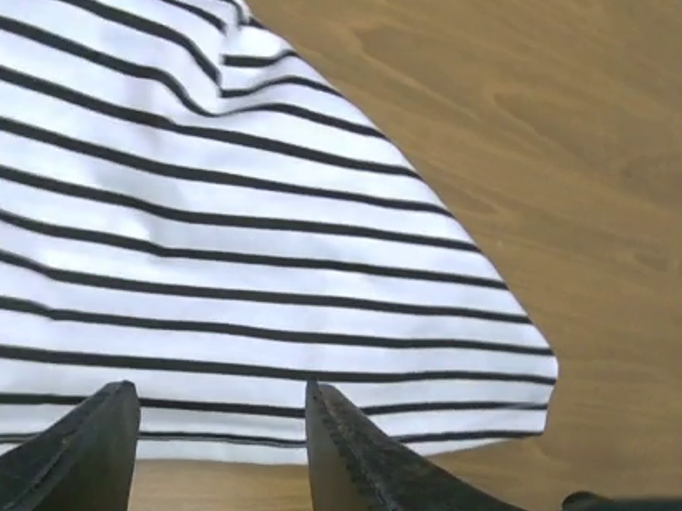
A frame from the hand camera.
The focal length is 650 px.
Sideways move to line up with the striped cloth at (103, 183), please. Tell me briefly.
5.4 centimetres to the left, roughly.

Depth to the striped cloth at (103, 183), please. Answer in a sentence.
I'd estimate 27.5 centimetres.

